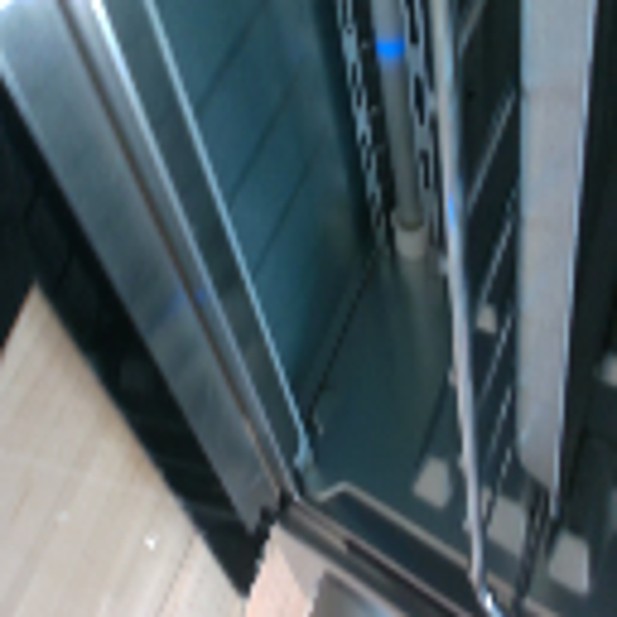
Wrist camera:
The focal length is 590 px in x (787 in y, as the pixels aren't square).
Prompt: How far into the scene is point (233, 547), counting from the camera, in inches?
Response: 7.9 in

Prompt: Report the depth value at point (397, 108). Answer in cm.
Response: 22.0 cm

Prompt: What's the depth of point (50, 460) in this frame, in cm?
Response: 15.9 cm

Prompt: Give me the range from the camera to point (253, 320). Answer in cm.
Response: 17.6 cm

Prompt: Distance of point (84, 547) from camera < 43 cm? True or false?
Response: True

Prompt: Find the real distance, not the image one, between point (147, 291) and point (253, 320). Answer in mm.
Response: 38 mm

